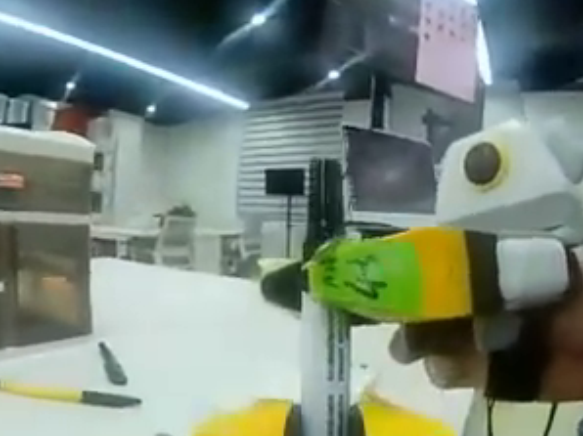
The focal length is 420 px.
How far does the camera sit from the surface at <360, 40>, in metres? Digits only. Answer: 0.877
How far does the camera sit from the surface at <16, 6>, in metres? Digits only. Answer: 2.808
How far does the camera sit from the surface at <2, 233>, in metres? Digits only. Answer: 0.336
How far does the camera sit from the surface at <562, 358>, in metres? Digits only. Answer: 0.164
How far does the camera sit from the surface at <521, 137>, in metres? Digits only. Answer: 0.178
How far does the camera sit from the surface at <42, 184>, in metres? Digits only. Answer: 0.375
